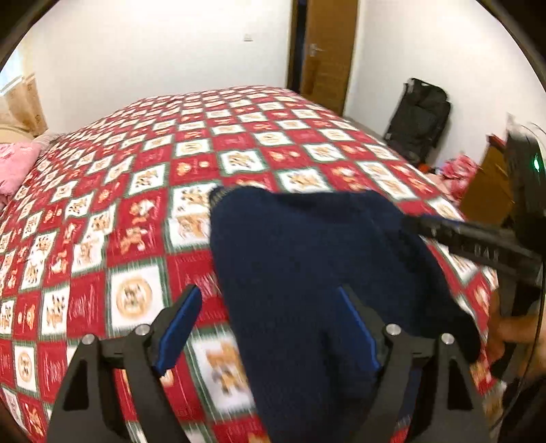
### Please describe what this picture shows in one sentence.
A dark navy garment lies spread on a bed with a red-and-white patterned cover, with black gripper parts visible at the edges of the view.

### Where along the depth axis is the spot at (228, 289), counting from the camera (mm)? Tell me briefly.
Roughly 165 mm from the viewpoint.

### distance camera the red-and-white patterned bedspread @ (143, 211)
Measure in mm. Tell me briefly.
Approximately 293 mm.

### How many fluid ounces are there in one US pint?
There are 16 US fluid ounces in one US liquid pint.

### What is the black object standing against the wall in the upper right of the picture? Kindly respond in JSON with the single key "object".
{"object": "bag"}

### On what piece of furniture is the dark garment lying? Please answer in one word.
Bed

### Depth of the navy knit garment @ (307, 245) from the viewer (mm)? Tell me briefly.
Looks like 180 mm.

